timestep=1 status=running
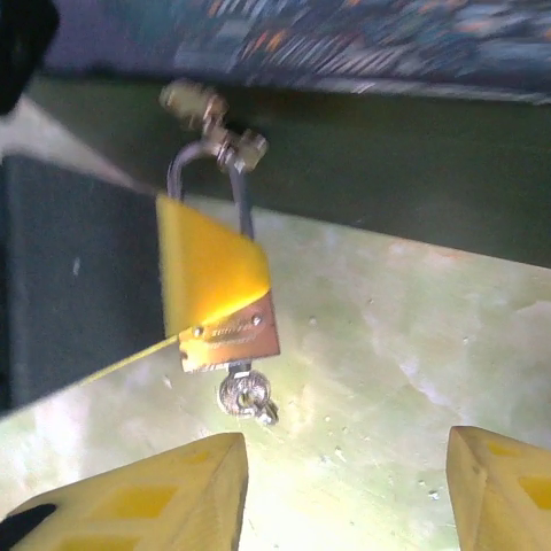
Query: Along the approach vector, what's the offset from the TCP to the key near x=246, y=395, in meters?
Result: 0.038 metres
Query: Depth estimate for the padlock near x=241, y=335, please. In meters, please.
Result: 0.135 metres
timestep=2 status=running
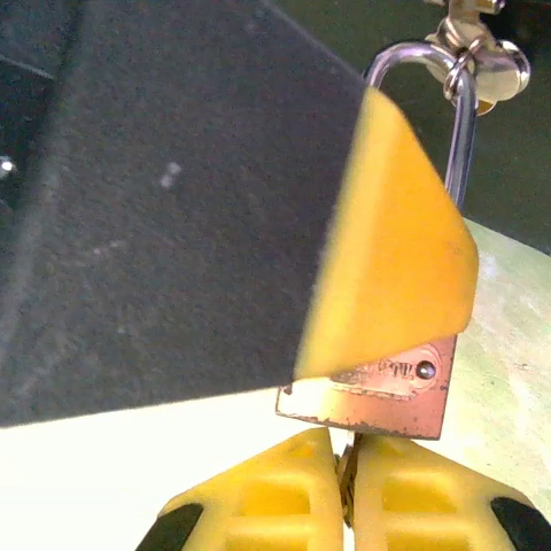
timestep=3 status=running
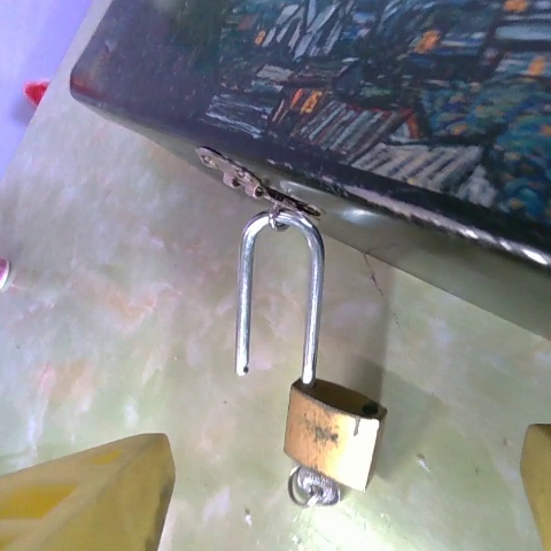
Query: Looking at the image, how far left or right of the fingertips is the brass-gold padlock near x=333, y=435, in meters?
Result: 0.003 metres to the left
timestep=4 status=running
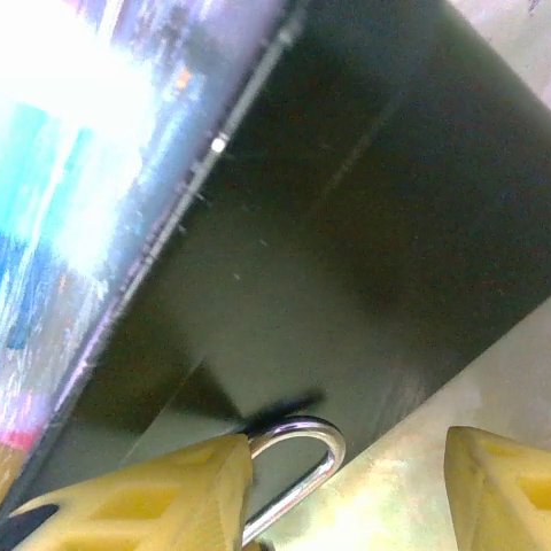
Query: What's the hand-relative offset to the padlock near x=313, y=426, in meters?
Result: 0.007 metres to the left, 0.003 metres up and 0.004 metres forward
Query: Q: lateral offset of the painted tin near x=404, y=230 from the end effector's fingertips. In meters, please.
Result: 0.009 metres to the right
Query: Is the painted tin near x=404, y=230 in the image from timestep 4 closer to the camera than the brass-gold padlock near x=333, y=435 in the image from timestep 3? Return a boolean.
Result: True
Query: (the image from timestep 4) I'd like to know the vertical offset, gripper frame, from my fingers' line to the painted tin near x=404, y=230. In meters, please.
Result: 0.049 metres up
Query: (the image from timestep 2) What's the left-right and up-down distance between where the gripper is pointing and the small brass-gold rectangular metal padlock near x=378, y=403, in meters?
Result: 0.005 metres to the right and 0.020 metres up
